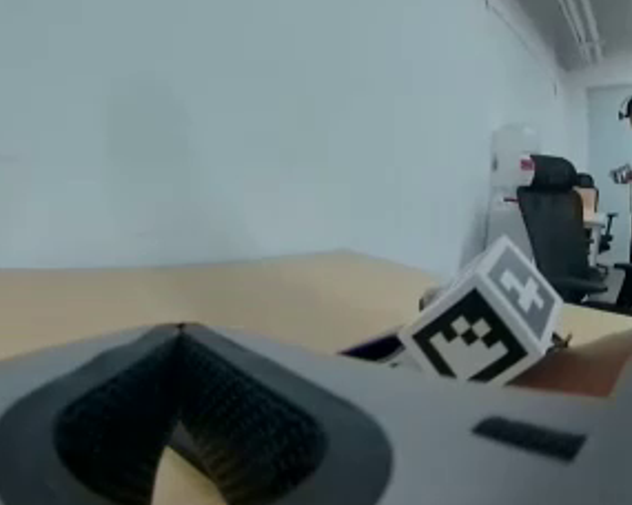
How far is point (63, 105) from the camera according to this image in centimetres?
33.8

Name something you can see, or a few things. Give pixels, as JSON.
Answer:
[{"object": "office chair", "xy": [555, 220]}]

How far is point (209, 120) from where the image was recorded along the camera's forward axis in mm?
521

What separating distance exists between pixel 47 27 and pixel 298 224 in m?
0.614

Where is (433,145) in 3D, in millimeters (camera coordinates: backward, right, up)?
(-1136, 403, 334)

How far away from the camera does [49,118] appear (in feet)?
1.083

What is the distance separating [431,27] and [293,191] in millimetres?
796

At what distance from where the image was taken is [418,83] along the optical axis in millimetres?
990

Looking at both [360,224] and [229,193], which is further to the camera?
[360,224]

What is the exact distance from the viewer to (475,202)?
1536 mm

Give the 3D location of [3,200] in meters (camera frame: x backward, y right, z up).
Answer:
(-0.318, -0.415, 0.050)

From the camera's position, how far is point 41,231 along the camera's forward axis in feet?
1.221

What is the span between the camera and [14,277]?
346 mm

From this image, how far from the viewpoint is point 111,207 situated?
17.43 inches

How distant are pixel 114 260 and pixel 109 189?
0.120 m

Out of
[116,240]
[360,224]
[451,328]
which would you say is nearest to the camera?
[451,328]

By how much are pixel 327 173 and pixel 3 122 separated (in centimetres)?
65.6
